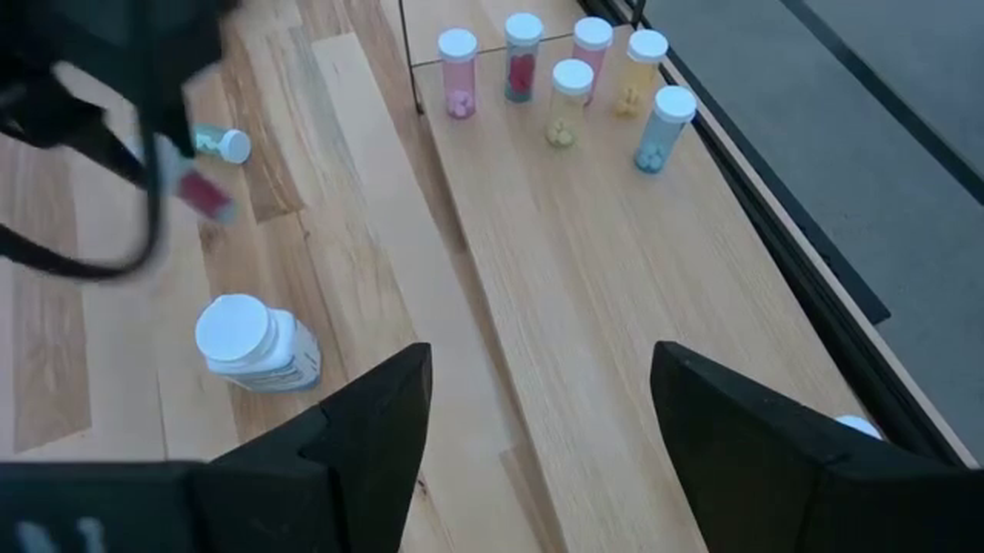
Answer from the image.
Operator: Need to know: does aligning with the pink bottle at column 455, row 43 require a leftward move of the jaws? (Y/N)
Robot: Y
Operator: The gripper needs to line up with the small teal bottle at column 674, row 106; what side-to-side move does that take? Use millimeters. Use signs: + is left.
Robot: -98
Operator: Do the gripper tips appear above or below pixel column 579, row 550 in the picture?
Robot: above
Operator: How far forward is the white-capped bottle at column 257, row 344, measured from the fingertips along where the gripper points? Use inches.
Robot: 5.7
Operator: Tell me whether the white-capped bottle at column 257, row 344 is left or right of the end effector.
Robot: left
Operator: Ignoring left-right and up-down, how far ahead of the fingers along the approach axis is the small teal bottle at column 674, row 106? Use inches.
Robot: 9.4
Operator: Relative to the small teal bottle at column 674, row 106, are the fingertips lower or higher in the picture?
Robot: lower
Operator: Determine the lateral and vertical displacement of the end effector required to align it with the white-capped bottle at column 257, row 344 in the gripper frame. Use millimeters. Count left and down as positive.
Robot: (143, 72)
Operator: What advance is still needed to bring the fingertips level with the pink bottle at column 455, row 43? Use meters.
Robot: 0.276
